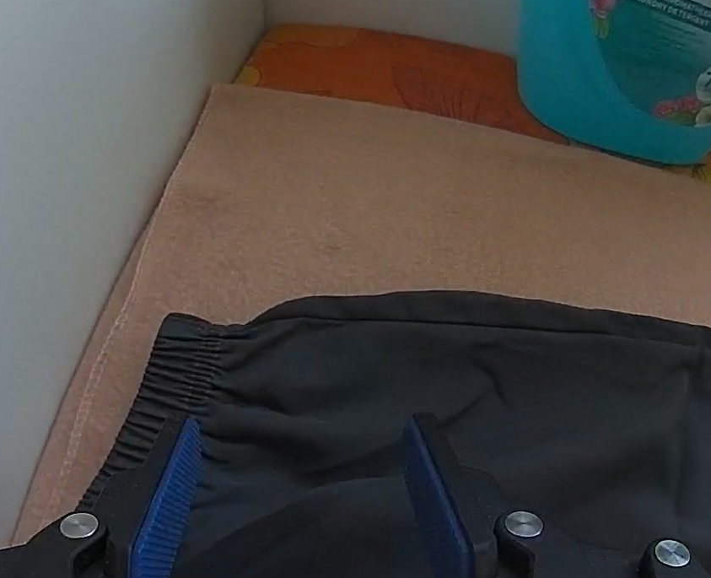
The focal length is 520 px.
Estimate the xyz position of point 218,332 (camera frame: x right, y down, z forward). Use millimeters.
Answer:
(-45, 14, 166)

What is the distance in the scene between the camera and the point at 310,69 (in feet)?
0.930

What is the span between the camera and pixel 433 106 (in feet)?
0.883

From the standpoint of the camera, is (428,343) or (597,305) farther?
(597,305)

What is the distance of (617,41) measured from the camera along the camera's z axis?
209 millimetres

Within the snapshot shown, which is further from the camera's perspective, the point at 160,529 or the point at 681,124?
the point at 681,124

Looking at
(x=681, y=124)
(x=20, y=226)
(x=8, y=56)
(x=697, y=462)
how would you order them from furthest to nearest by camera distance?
(x=681, y=124) > (x=697, y=462) > (x=20, y=226) > (x=8, y=56)

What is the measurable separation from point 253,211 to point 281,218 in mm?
13

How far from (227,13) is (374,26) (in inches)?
4.05

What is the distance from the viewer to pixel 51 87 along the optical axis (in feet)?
0.428

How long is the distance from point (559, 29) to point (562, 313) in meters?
0.144

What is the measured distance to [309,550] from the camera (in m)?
0.130

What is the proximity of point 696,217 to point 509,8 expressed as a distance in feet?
0.536

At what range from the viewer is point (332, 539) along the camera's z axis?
0.430 ft

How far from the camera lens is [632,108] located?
23.6 cm

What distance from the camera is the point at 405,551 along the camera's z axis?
135 mm

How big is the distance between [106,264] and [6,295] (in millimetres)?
60

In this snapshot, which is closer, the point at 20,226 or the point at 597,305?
the point at 20,226

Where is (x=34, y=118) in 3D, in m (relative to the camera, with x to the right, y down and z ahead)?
(-0.094, -0.051, 0.126)

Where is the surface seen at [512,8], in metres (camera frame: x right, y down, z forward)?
(0.099, -0.169, 0.274)

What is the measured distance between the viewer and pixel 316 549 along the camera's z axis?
13.0cm

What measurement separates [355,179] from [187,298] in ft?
0.301

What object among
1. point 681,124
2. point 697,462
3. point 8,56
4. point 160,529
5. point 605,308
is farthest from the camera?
point 681,124
